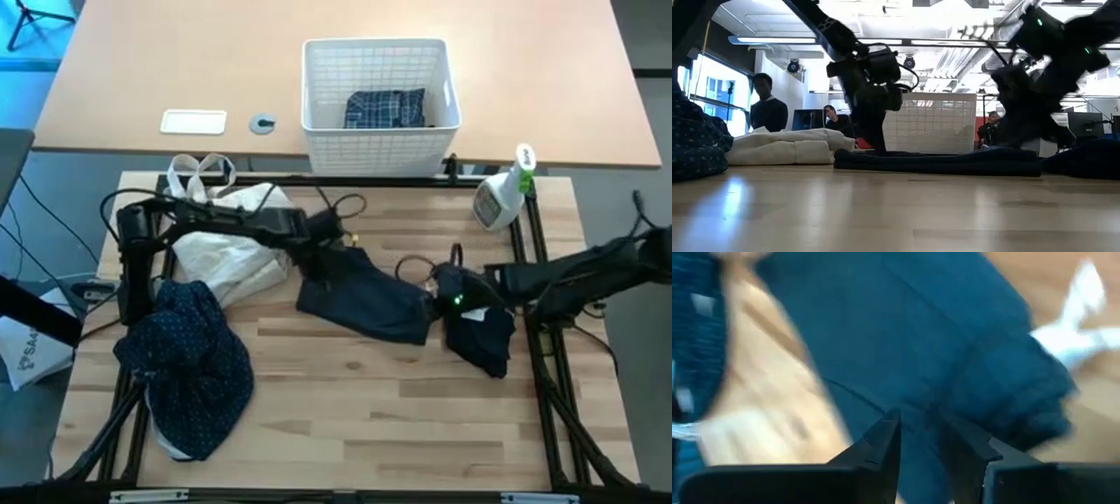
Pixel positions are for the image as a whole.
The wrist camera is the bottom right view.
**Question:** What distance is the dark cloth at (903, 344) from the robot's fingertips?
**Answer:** I'd put it at 7.4cm.

